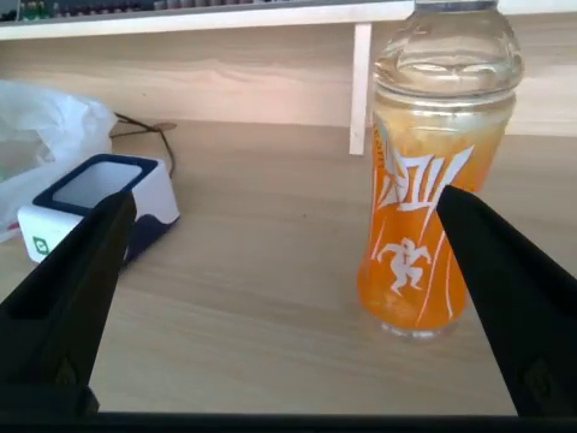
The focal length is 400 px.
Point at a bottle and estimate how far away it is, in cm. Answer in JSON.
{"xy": [447, 66], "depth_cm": 16.9}
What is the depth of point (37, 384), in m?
0.066
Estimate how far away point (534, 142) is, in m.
0.490
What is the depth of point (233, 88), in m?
0.643
